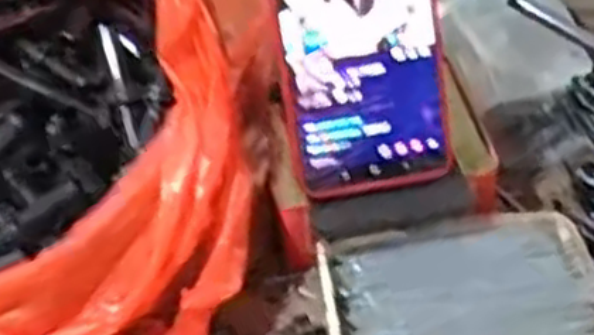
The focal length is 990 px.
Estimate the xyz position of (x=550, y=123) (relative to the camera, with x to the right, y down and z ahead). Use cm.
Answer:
(14.4, -2.5, 56.1)

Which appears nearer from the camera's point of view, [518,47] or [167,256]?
[167,256]

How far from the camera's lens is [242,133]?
499 mm

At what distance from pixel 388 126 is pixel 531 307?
109mm

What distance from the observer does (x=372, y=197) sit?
0.490 metres

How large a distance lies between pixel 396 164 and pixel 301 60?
0.232 ft

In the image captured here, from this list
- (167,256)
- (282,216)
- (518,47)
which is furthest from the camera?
(518,47)

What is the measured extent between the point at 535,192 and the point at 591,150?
0.130 ft

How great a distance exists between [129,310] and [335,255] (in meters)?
0.103

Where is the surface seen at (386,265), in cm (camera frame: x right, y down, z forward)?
(4.3, 4.7, 48.2)

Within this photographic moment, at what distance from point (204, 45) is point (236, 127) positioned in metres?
0.045

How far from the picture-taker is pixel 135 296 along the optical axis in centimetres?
45.7

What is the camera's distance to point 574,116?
55.0 centimetres

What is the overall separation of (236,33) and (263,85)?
3.1 cm

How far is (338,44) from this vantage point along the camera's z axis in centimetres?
46.8

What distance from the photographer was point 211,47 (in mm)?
497

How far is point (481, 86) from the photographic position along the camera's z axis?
57.7cm

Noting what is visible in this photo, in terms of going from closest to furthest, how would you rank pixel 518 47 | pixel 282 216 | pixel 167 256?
1. pixel 167 256
2. pixel 282 216
3. pixel 518 47

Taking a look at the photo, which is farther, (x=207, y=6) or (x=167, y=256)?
(x=207, y=6)

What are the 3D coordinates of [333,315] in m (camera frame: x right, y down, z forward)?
(0.017, 0.069, 0.466)

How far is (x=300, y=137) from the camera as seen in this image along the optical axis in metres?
0.478

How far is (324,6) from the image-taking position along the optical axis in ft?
1.515
